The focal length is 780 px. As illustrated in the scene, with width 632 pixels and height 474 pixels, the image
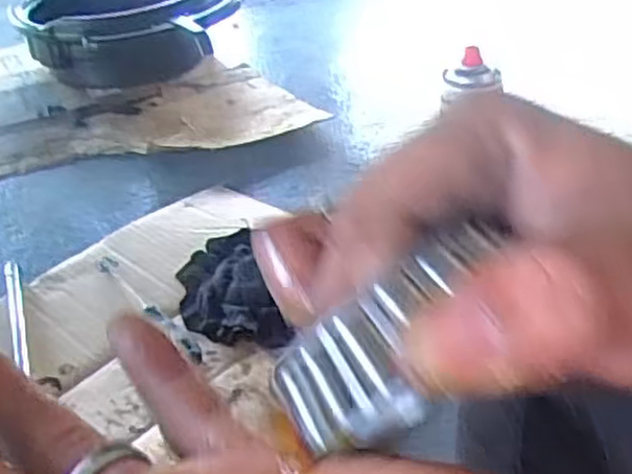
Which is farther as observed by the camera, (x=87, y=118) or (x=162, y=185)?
(x=87, y=118)

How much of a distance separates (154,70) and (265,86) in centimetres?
19.1

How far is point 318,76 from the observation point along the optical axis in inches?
51.85

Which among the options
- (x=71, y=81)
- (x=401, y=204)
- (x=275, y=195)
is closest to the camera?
(x=401, y=204)

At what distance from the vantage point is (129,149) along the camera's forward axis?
115.0 cm

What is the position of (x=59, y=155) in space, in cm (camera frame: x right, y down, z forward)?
(-38.3, -12.2, 115.0)

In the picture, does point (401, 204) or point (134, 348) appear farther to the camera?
point (134, 348)

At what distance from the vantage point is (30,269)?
928mm

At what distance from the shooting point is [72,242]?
0.99 meters

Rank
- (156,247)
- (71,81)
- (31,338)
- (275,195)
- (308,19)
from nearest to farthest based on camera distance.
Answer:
(31,338)
(156,247)
(275,195)
(71,81)
(308,19)

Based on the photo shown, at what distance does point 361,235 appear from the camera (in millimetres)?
165

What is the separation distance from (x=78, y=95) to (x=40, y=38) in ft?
0.36

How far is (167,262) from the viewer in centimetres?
88.5

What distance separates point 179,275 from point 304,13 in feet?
3.22

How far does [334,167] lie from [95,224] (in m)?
0.33

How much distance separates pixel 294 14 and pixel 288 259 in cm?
150.8

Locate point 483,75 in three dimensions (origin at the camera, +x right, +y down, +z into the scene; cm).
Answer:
(17.0, -16.4, 79.2)

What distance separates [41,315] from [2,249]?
0.19 metres

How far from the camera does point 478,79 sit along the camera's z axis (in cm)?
79.3

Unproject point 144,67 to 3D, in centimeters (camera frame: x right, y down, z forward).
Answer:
(-28.6, -28.3, 128.8)

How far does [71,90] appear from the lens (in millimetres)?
1335

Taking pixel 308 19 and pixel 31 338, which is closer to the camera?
pixel 31 338

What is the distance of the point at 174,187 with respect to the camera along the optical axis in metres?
1.04
